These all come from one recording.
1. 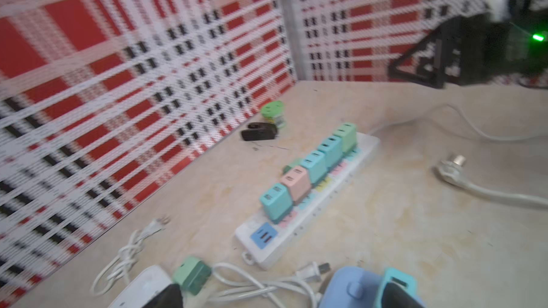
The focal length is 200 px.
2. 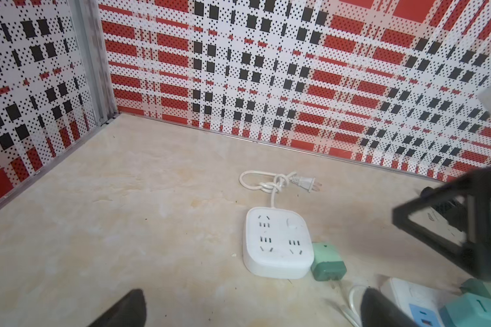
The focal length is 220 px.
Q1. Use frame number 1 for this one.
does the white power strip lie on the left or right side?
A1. left

